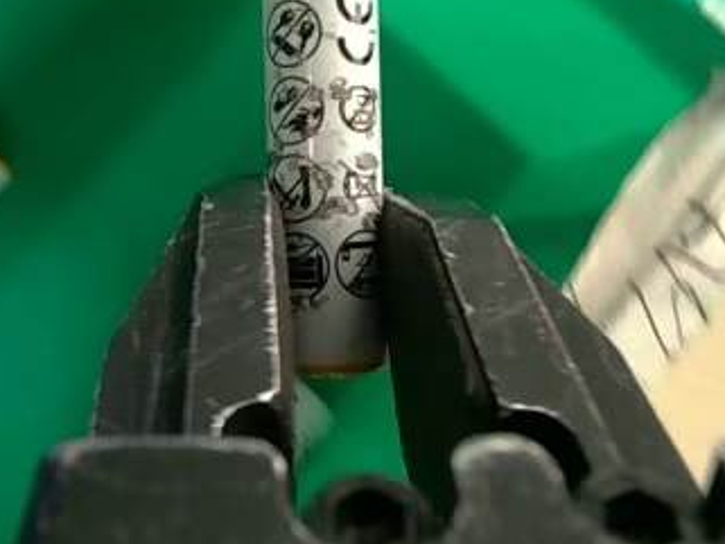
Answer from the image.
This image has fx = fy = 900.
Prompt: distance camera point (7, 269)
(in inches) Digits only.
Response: 6.7

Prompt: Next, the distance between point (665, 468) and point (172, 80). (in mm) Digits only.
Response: 135

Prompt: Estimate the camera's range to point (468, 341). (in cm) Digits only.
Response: 7.2

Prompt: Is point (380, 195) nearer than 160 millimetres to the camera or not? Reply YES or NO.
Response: YES

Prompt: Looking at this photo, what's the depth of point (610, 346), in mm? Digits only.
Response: 74

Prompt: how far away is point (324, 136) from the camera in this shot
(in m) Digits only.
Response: 0.102

